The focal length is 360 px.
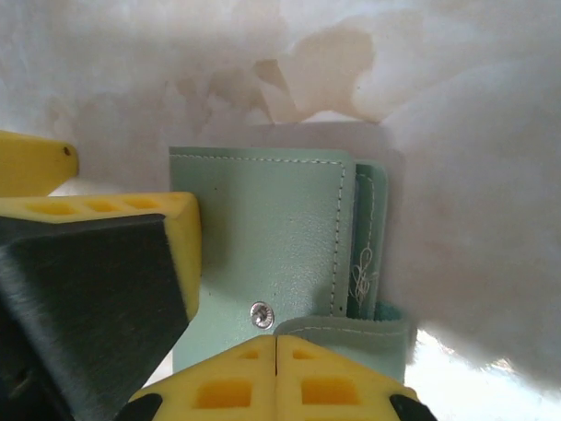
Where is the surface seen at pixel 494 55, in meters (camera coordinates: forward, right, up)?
(0.087, 0.051, 0.037)

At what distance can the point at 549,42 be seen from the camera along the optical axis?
3.19 inches

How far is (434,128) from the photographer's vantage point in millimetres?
96

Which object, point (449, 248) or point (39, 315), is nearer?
point (39, 315)

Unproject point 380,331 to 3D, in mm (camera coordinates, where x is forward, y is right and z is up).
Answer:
(99, 27, -33)

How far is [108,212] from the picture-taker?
8.7 centimetres

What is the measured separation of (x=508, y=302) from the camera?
93 mm

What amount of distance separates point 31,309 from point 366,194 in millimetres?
82

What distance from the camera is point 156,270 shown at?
89 millimetres

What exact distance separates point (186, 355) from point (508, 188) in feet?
0.388

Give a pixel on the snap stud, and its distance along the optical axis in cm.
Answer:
[262, 312], 11.4 cm

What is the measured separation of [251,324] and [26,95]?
184 mm

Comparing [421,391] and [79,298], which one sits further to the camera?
[421,391]

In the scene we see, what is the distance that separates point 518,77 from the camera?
85mm

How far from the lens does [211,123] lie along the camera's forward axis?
13.4 cm

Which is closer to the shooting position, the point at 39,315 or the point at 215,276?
the point at 39,315

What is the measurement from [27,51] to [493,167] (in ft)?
0.734

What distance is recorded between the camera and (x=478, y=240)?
0.094 meters
